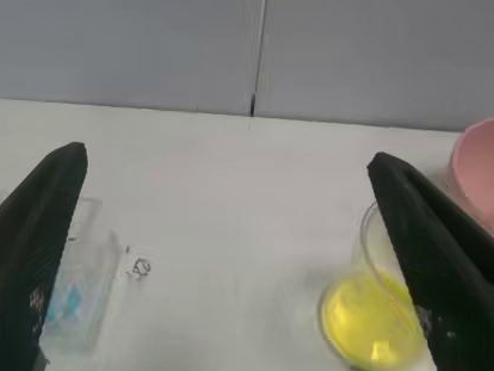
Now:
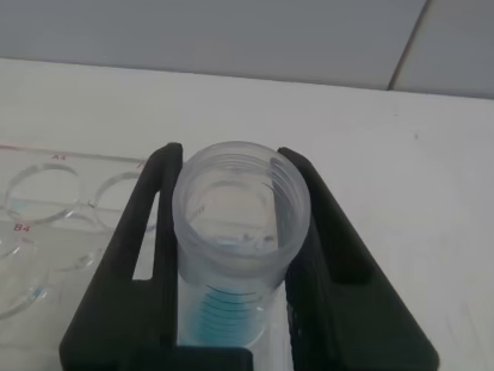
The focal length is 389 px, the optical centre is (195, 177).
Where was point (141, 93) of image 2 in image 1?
[62, 122]
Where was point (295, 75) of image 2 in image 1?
[179, 104]
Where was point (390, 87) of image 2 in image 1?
[252, 114]
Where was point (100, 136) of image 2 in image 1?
[27, 158]
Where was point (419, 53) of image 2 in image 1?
[264, 88]
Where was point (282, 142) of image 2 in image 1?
[155, 160]
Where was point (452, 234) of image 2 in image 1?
[252, 228]
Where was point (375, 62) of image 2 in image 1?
[234, 95]
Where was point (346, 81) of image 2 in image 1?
[218, 108]
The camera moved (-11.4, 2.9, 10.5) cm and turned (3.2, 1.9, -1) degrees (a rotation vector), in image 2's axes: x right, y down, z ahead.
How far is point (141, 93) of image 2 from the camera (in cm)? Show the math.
Match in image 1: (62, 122)
Lens distortion: small
Corrected for the turn = (62, 122) rotated by (-3.2, -1.9, 1) degrees = (49, 141)
Disparity in x = 49 - 141 = -92 px
Pixels from centre = 49 - 195 = -146 px
Depth = (focal length · move right - pixels from centre · move ahead) / disparity = (389 · (-11.4) - (-146) · 10.5) / (-92) = (-4434.6 - (-1533)) / (-92) = -2901.6 / (-92) = 31.5 cm
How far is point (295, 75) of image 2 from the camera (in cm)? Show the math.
Match in image 1: (179, 104)
Lens distortion: small
Corrected for the turn = (179, 104) rotated by (-3.2, -1.9, 1) degrees = (167, 126)
Disparity in x = 167 - 295 = -128 px
Pixels from centre = 167 - 195 = -28 px
Depth = (focal length · move right - pixels from centre · move ahead) / disparity = (389 · (-11.4) - (-28) · 10.5) / (-128) = (-4434.6 - (-294)) / (-128) = -4140.6 / (-128) = 32.3 cm
